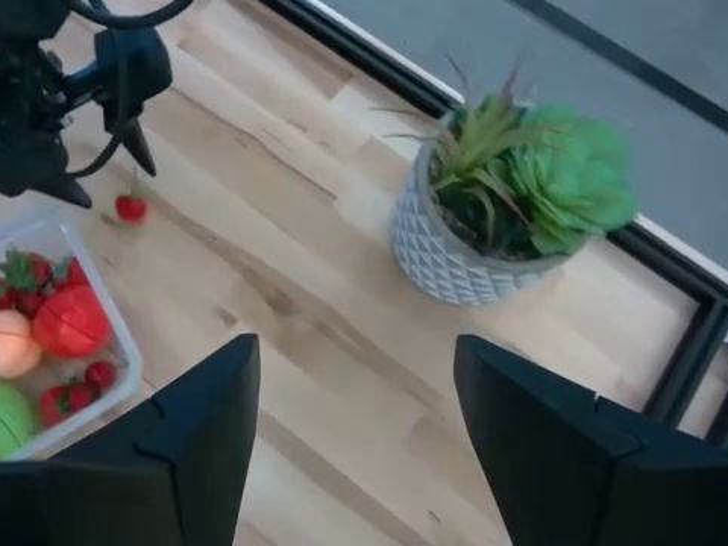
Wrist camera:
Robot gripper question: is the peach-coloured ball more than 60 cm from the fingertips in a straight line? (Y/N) N
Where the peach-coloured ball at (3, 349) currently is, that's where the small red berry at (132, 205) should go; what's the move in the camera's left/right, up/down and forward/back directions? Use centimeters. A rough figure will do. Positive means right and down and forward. [-7, 12, -7]
